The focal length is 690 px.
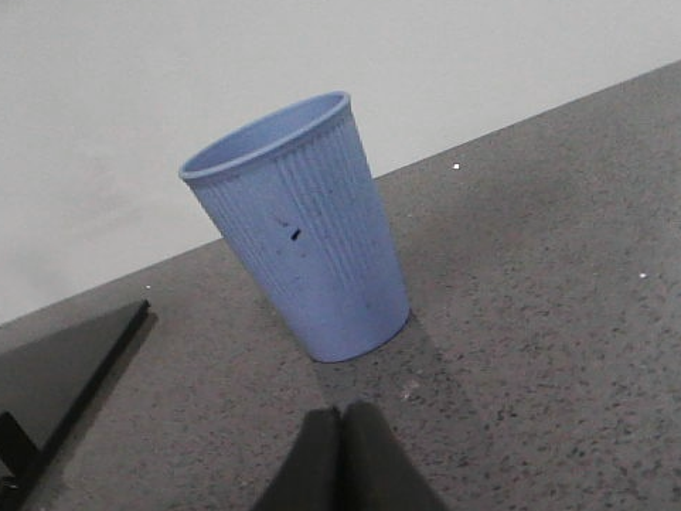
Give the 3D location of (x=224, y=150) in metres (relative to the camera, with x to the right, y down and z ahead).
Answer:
(-0.056, -0.050, 0.335)

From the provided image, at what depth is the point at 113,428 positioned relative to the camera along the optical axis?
14.43 inches

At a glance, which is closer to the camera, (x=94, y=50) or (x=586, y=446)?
(x=586, y=446)

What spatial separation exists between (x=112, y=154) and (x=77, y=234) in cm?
8.3

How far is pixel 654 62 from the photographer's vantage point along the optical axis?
0.516 m

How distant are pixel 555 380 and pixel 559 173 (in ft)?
0.668

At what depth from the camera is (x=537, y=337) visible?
10.87 inches

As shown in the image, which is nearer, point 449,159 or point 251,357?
point 251,357

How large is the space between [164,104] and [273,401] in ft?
1.077

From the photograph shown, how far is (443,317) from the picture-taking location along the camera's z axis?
1.051 ft

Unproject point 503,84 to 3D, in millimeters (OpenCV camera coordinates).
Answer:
(124, -131, 532)

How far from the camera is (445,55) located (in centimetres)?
52.8

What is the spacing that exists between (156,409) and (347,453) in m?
0.292

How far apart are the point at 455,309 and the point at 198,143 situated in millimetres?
324

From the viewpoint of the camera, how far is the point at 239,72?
21.57 inches

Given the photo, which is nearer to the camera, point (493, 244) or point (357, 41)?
point (493, 244)

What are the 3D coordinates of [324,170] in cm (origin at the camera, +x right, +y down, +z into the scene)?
(-0.6, -3.4, 28.2)

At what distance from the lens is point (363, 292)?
0.307m

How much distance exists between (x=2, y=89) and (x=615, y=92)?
1.562ft

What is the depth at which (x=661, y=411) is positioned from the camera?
0.213 metres

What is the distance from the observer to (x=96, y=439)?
363mm

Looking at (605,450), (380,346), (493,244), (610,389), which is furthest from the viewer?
(493,244)

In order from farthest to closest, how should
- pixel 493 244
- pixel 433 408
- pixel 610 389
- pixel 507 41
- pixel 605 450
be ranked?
pixel 507 41, pixel 493 244, pixel 433 408, pixel 610 389, pixel 605 450
